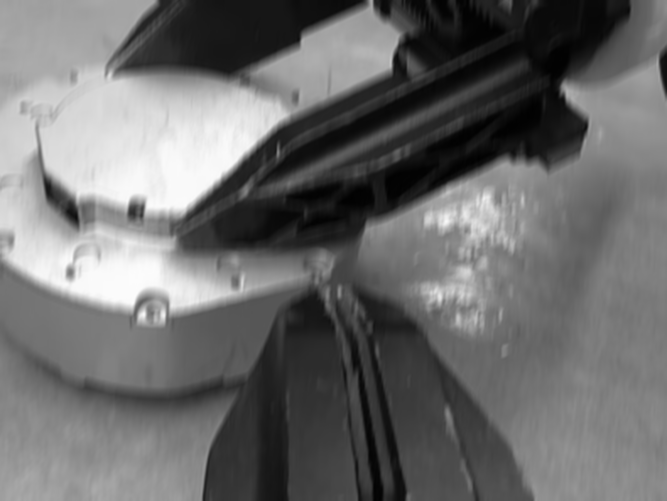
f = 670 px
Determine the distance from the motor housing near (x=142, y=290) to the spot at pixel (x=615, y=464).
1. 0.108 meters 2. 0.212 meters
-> 1
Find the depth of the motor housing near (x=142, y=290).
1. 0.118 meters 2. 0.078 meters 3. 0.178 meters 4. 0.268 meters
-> 1
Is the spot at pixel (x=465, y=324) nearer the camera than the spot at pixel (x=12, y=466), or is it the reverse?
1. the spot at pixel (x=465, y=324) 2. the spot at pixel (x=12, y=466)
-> 2
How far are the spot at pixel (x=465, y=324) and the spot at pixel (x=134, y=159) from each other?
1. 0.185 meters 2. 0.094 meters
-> 2
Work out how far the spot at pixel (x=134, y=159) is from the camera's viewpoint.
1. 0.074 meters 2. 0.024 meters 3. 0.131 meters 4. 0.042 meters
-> 3
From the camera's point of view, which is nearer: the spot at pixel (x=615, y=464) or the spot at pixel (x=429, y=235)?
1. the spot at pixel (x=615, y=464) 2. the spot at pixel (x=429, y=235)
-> 1
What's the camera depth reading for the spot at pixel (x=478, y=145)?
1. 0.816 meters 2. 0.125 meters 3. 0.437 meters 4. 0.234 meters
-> 2
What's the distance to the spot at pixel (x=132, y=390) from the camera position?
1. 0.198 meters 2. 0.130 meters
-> 2
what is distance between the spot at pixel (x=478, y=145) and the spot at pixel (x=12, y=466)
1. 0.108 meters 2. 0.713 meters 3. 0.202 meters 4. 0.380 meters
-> 1
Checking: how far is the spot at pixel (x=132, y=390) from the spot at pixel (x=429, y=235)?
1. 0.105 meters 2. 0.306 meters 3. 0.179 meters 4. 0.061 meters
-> 1
